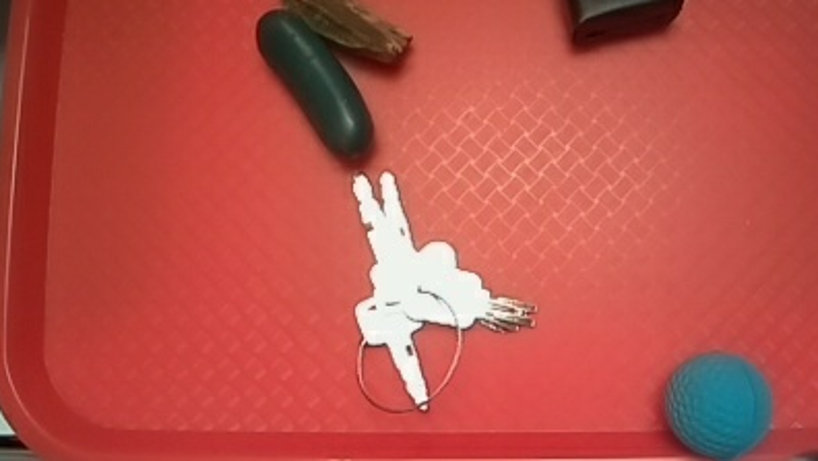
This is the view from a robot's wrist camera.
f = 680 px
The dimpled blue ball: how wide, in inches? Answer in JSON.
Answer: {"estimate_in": 1.6}
